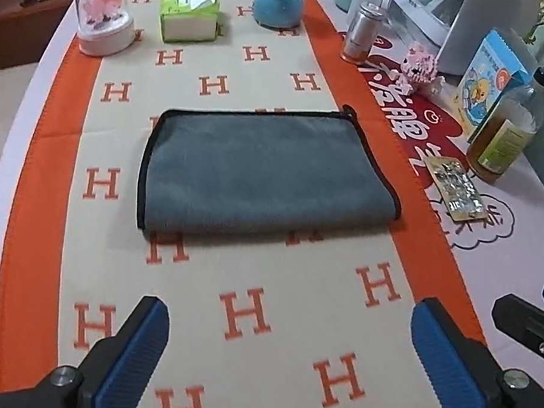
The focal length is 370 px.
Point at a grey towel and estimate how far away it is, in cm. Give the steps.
Pixel: (266, 172)
Opposite edges: (138, 175), (380, 170)
Size in the image = sqrt((380 - 138)^2 + (175 - 170)^2) = 242 px
True size: about 29.8 cm
Depth = focal length * true size / size in the image = 370 * 29.8 / 242 = 45.6 cm
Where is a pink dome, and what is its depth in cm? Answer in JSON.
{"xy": [104, 8], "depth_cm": 49.9}
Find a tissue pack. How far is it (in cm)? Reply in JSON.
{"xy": [190, 14], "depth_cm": 55.1}
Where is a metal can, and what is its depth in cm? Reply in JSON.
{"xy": [363, 32], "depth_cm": 58.8}
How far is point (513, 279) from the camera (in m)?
0.428
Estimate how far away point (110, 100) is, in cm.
48.0
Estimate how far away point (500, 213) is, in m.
0.495
